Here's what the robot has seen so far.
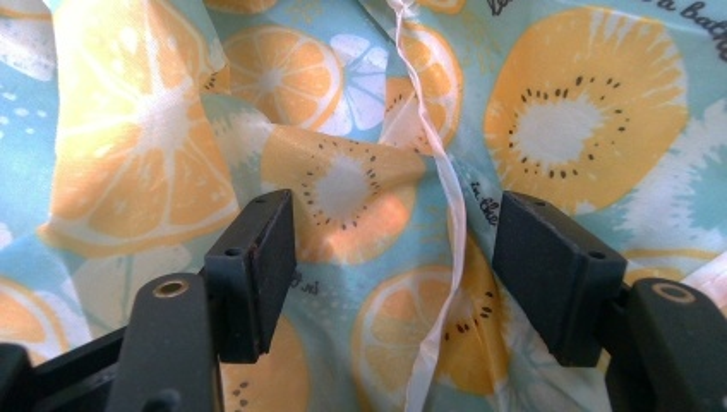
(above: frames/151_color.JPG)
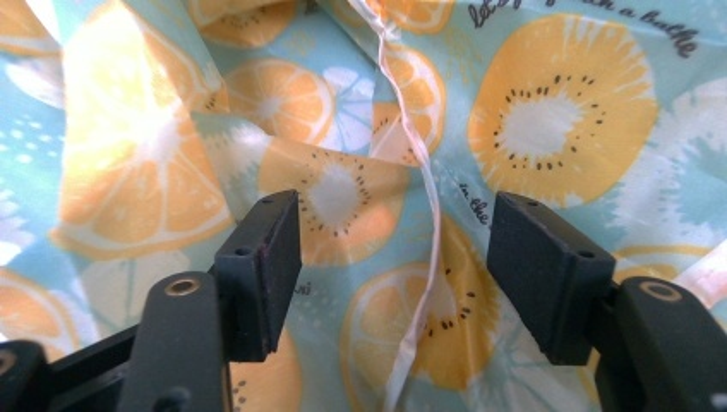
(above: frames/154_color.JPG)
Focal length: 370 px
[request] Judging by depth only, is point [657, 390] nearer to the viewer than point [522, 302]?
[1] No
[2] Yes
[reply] [2]
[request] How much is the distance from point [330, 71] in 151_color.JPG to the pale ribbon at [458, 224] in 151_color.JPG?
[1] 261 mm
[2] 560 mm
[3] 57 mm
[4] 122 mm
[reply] [3]
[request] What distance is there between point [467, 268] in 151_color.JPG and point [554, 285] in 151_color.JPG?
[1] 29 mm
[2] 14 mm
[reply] [1]
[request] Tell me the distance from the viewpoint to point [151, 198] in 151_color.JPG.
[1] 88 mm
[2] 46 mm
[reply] [1]
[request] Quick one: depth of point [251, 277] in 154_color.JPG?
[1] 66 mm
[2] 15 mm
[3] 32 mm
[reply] [1]
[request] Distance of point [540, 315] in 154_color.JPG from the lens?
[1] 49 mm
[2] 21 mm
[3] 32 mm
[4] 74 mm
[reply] [4]
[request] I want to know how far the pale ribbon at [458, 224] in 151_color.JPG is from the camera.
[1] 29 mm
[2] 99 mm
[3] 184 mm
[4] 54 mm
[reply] [2]
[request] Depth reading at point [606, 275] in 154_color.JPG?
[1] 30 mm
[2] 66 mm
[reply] [2]
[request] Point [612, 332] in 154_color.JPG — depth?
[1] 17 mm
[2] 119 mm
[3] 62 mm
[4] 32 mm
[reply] [3]
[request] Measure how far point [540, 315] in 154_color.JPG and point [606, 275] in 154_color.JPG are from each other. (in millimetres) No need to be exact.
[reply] 15 mm
